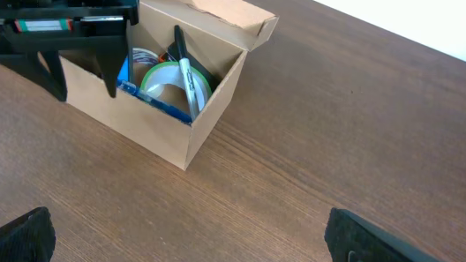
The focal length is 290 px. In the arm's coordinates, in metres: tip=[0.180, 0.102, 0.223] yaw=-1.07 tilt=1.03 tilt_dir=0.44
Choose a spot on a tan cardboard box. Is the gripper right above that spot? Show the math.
Tan cardboard box: at (172, 9)
Where the gripper would land: below the image
Gap right in the image ≈ -0.017 m
Gap up in the image ≈ 0.332 m
Image right, in the arm's axes = (cos(yaw), sin(yaw)) = (cos(-1.07), sin(-1.07)) = (0.480, -0.877)
Image up, in the arm's axes = (-sin(yaw), cos(yaw)) = (0.877, 0.480)
Move = gap right × image right + gap up × image up = -0.017 × (0.480, -0.877) + 0.332 × (0.877, 0.480) = (0.283, 0.174) m
Goal = tip + move = (0.180, 0.102) + (0.283, 0.174) = (0.463, 0.276) m
Distance to move = √(0.283² + 0.174²) = 0.332 m
Lined up (within 0.02 m)? 0.332 ≥ 0.02, so no
